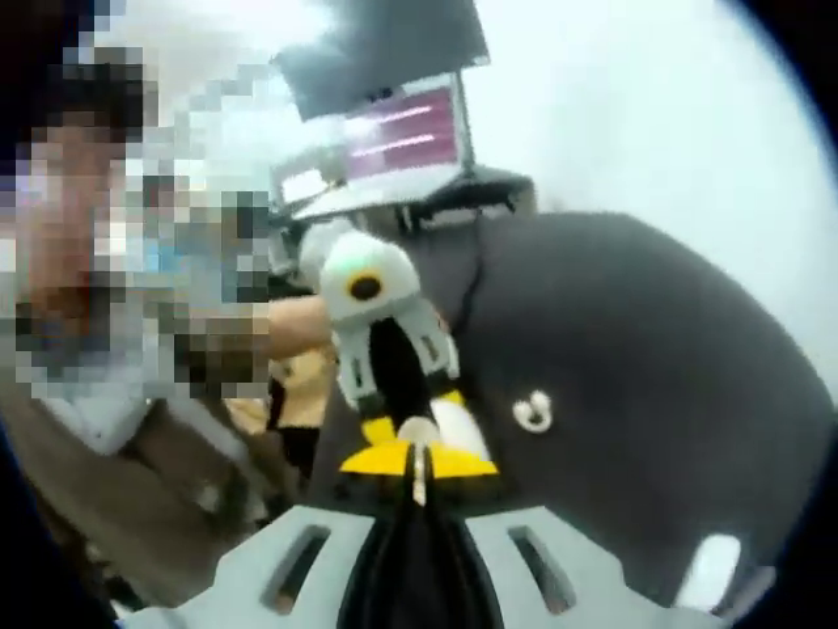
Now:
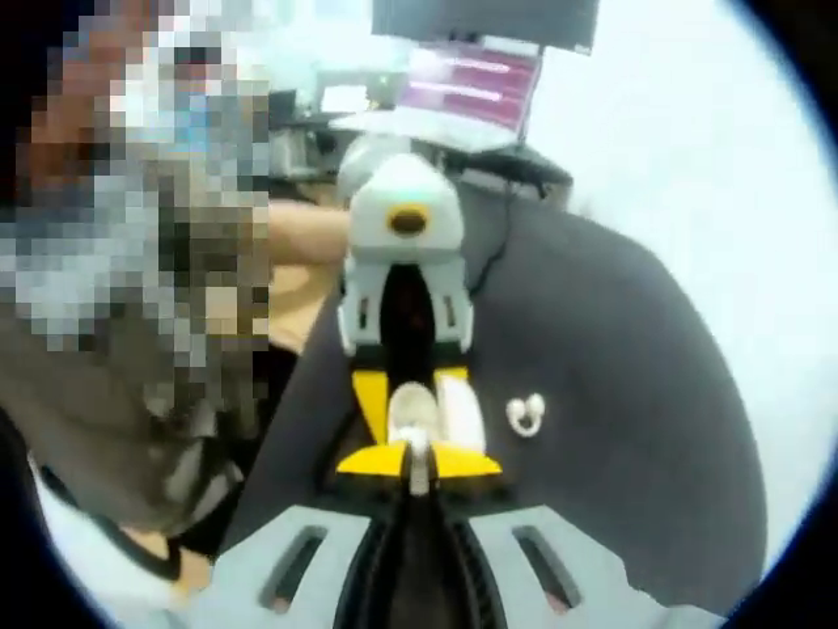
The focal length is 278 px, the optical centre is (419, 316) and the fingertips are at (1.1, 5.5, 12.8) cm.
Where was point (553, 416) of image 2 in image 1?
[564, 406]
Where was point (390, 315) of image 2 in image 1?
[382, 367]
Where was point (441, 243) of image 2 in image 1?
[402, 293]
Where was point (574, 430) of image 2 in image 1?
[590, 413]
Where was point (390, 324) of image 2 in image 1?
[383, 374]
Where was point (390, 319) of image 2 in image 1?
[382, 370]
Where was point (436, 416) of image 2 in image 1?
[438, 439]
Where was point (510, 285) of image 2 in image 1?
[494, 303]
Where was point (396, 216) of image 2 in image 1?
[353, 287]
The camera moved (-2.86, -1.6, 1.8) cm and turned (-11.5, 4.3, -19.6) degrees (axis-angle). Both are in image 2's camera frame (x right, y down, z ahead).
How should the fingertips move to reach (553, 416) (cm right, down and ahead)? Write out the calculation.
Same point in image 1: (564, 406)
Lens distortion: too large to triangulate
Depth by eye ≈ 19.0 cm
Right of the camera ≈ 10.6 cm
Down from the camera ≈ 7.9 cm
From the fingertips = (right, down, depth) - fingertips = (10.6, 7.9, 19.0) - (1.1, 5.5, 12.8) = (9.5, 2.4, 6.2) cm
If I closed now, would that point be between the fingertips? no
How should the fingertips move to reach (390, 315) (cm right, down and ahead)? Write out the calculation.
Same point in image 1: (382, 367)
Lens distortion: small
With the camera's turn undone = (382, 367) rotated by (11.5, -4.3, 19.6) degrees = (356, 293)
Disparity in x = 356 - 390 = -34 px
Pixels from centre = 356 - 419 = -63 px
Depth = (focal length × move right - pixels from centre × move ahead) / disparity = (278 × (-2.86) - (-63) × 1.8) / (-34) = (-795.08 - (-113.4)) / (-34) = -681.68 / (-34) = 20.0 cm
Right of the camera = (x - centre x) × depth / focal length = (390 - 419) × 20.0 / 278 = -2.1 cm
Down from the camera = (y - centre y) × depth / focal length = (315 - 316) × 20.0 / 278 = -0.1 cm
From the fingertips = (right, down, depth) - fingertips = (-2.1, -0.1, 20.0) - (1.1, 5.5, 12.8) = (-3.2, -5.6, 7.2) cm
If I closed now, would that point be between the fingertips? no
